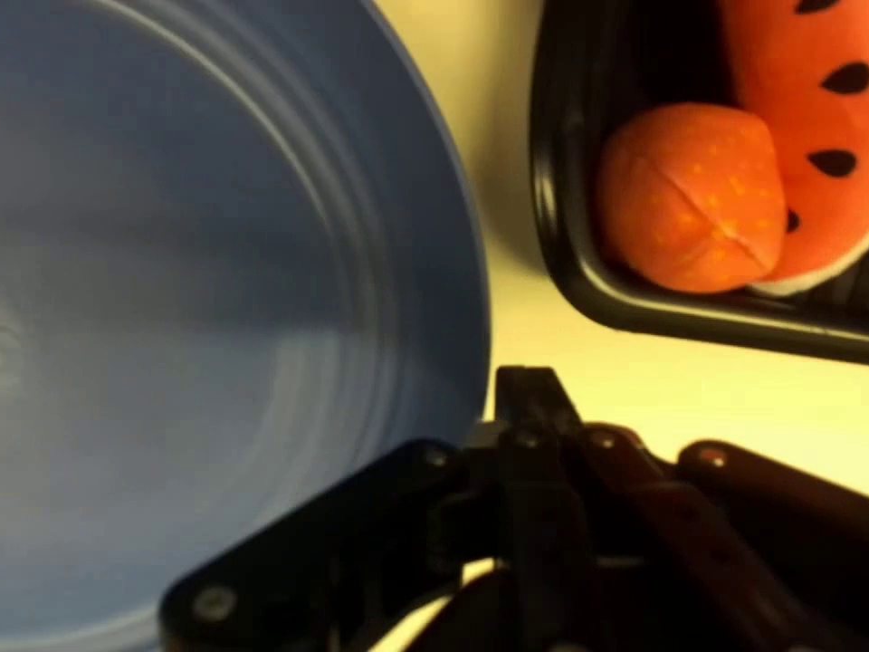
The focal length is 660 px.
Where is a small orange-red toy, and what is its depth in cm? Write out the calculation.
Position in the image: (687, 199)
Opposite edges: (595, 198), (786, 198)
Span in the image = 786 - 595 = 191 px
Physical span ≈ 4.8 cm
Distance = focal length * physical span / span in the image = 660 * 4.8 / 191 = 16.6 cm
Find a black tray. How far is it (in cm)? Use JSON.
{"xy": [768, 331], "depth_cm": 20.6}
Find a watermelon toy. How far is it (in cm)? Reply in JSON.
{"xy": [840, 117], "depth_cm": 17.1}
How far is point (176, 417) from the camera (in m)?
0.194
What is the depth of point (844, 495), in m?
0.109
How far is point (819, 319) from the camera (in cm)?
21.1
